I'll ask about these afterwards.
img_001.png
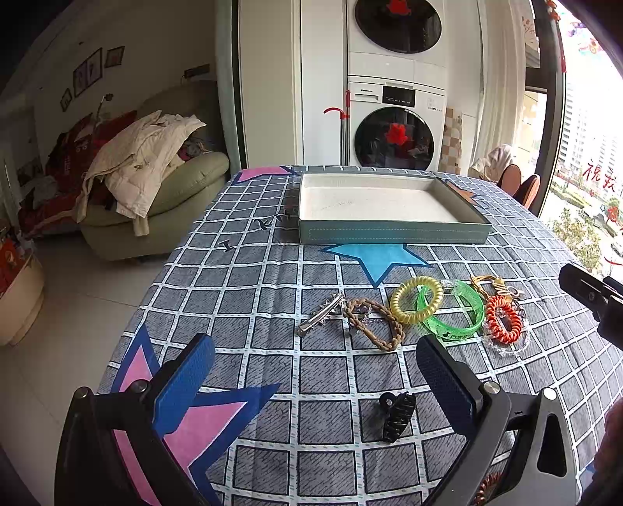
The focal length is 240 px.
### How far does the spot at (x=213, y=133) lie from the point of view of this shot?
The spot at (x=213, y=133) sits about 111 centimetres away.

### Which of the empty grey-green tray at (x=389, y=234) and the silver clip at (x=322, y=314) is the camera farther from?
The empty grey-green tray, by depth.

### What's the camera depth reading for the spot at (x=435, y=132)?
Its depth is about 116 centimetres.

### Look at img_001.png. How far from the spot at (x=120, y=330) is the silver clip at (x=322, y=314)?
They're about 112 centimetres apart.

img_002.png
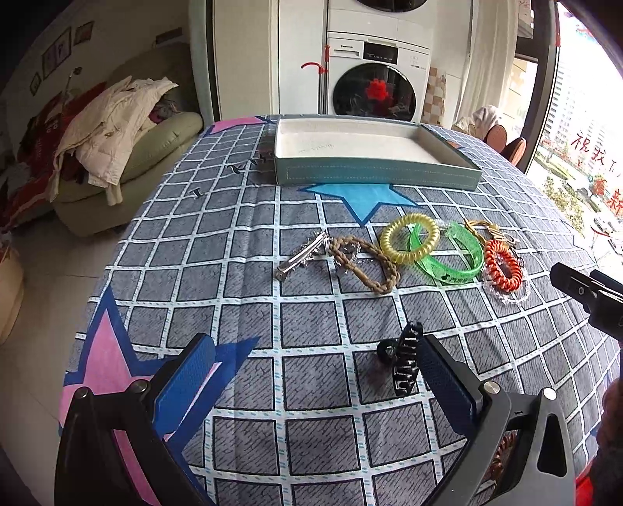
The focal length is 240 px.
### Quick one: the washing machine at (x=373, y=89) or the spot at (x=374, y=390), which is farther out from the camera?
Farther: the washing machine at (x=373, y=89)

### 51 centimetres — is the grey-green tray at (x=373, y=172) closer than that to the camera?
yep

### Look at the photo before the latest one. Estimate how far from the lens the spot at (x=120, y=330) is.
Looks like 82 centimetres.

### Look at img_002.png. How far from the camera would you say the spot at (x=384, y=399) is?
12 centimetres, roughly.

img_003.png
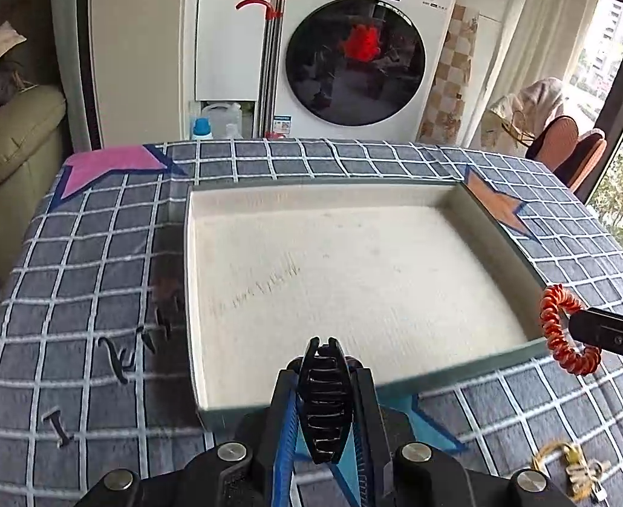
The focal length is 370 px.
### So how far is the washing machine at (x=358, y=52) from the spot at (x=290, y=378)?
The distance is about 130 centimetres.

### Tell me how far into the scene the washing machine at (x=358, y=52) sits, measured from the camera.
Around 116 centimetres.

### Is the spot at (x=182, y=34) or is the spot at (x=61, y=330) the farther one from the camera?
The more distant is the spot at (x=182, y=34).

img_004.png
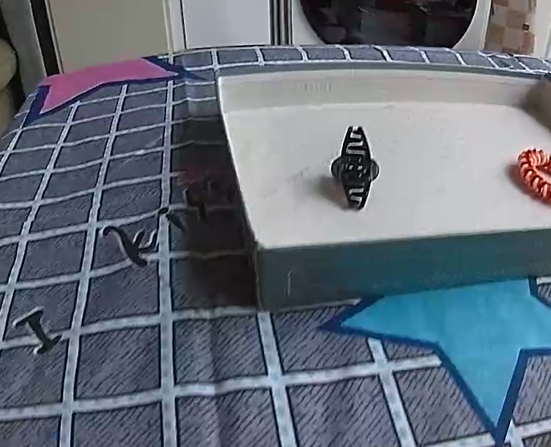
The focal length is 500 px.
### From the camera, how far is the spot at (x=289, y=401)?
18 centimetres from the camera.

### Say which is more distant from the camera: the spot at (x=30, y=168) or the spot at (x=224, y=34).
The spot at (x=224, y=34) is the more distant one.

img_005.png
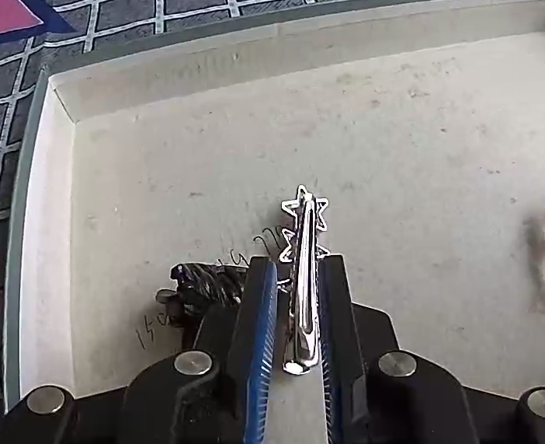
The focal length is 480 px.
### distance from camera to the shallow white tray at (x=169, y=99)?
Roughly 21 centimetres from the viewpoint.

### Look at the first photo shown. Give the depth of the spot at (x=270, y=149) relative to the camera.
Around 110 centimetres.

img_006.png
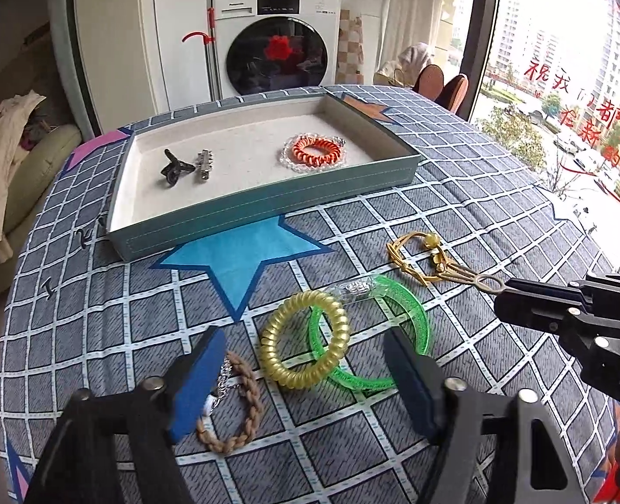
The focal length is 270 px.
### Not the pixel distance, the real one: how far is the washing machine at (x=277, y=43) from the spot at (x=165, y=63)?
Looks like 54 centimetres.

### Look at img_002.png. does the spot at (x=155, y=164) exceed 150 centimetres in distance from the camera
nope

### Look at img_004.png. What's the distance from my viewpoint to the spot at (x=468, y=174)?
I'd say 30 centimetres.

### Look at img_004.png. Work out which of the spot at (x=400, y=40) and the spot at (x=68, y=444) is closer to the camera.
The spot at (x=68, y=444), by the look of it.

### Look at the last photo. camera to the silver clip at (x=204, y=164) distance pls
26 centimetres from the camera.

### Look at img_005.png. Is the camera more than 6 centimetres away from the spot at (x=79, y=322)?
yep

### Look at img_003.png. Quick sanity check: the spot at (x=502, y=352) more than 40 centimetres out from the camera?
nope

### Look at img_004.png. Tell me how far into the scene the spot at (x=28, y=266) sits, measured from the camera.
Looks like 25 centimetres.

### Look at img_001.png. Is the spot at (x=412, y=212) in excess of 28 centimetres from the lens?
yep

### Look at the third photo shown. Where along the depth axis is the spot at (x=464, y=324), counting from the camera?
Close to 29 centimetres.

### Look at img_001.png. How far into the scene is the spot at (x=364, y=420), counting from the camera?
It's roughly 14 centimetres from the lens.

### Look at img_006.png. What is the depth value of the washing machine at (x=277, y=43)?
99 centimetres from the camera.

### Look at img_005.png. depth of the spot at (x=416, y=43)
I'd estimate 21 centimetres.

